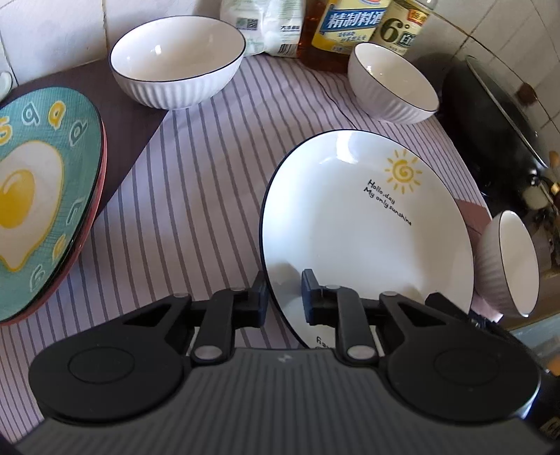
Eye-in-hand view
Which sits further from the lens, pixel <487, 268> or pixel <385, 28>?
pixel <385, 28>
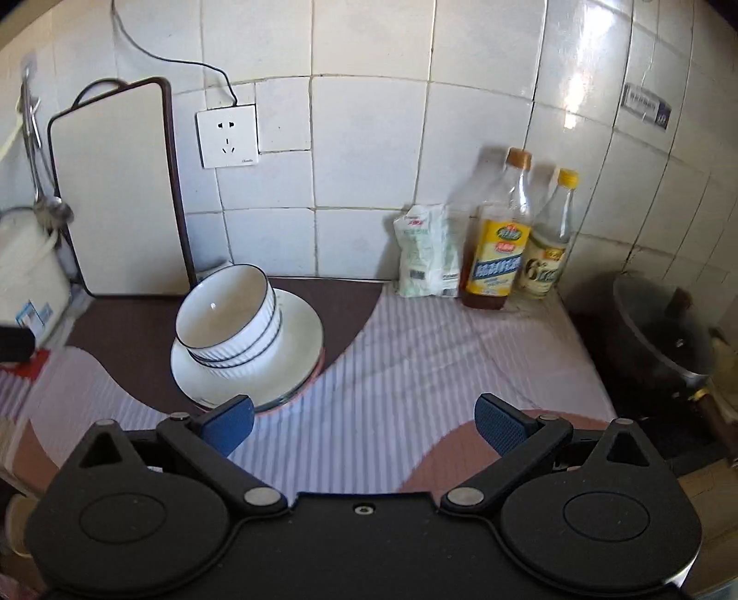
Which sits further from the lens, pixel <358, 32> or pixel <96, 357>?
pixel <96, 357>
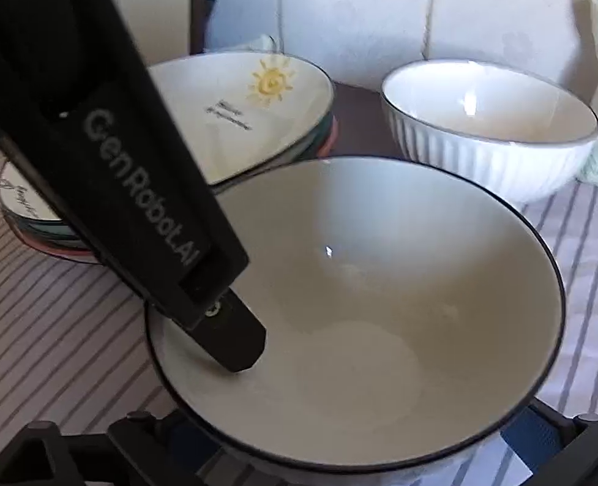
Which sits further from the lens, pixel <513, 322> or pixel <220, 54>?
pixel <220, 54>
